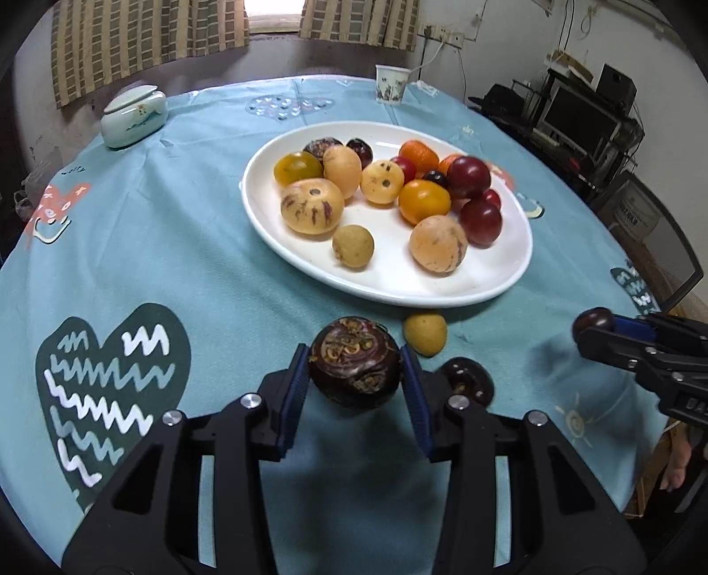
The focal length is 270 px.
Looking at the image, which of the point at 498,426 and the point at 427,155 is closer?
the point at 498,426

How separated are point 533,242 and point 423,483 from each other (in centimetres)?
25.7

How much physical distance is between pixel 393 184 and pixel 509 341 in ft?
0.50

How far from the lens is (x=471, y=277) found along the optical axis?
19.2cm

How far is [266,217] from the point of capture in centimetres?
18.4

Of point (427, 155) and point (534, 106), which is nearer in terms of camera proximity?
point (427, 155)

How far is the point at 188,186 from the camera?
229 millimetres

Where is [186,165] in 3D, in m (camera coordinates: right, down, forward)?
(-0.196, -0.136, 0.255)

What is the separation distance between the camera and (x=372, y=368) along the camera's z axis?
0.340ft

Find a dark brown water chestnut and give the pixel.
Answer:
(354, 361)

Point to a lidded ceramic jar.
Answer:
(132, 117)

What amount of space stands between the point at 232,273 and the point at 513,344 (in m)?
0.20

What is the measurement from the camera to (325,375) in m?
0.10

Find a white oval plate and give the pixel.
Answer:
(499,274)

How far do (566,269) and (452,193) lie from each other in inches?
6.21

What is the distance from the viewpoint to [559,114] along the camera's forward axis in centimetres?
94.6

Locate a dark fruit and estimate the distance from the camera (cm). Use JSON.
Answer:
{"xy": [470, 380], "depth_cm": 12.5}

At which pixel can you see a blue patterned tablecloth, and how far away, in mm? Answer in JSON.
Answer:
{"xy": [177, 247], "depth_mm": 181}

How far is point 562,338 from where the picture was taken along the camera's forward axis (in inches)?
6.86

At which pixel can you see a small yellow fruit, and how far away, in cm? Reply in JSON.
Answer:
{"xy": [425, 333], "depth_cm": 14.8}

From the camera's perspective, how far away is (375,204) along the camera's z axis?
0.765 ft

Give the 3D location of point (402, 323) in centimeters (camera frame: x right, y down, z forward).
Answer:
(3.1, 2.7, 16.9)

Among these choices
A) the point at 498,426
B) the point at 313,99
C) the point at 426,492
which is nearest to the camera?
the point at 498,426
